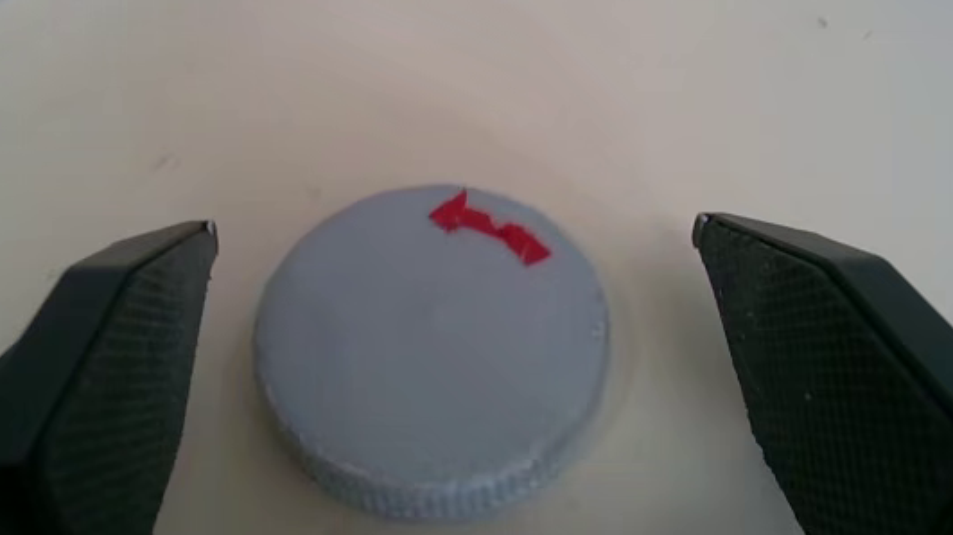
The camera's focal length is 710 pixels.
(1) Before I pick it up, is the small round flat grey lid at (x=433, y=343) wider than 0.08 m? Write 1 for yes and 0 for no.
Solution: 0
